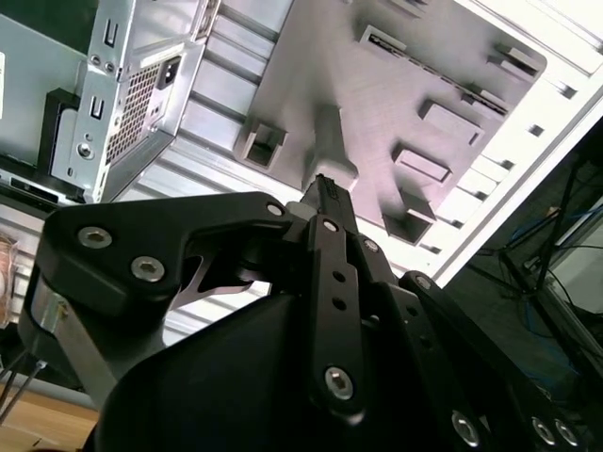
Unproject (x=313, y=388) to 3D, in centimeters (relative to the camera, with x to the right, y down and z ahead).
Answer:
(0.2, 2.8, 6.3)

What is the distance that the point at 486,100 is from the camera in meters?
0.31

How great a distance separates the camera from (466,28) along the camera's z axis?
1.000 ft

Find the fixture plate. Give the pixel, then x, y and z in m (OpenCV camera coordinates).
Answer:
(377, 112), at (0.071, -0.102, 0.343)

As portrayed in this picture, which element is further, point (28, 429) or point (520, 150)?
point (28, 429)

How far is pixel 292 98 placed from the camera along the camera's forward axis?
13.41 inches

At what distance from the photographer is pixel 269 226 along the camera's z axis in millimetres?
113

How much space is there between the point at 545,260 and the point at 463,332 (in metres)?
1.23

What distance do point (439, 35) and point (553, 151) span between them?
0.17 metres

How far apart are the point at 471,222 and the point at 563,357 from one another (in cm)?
175.1

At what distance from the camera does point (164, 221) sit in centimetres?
9.1

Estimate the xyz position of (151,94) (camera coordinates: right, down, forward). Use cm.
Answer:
(-11.4, -9.8, 28.4)

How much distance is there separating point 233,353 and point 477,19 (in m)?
0.34

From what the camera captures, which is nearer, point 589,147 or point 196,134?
point 196,134

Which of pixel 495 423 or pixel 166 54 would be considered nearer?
pixel 495 423

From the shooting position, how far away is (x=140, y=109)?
0.28 metres

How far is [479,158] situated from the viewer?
1.212ft

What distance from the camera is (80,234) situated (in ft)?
0.25
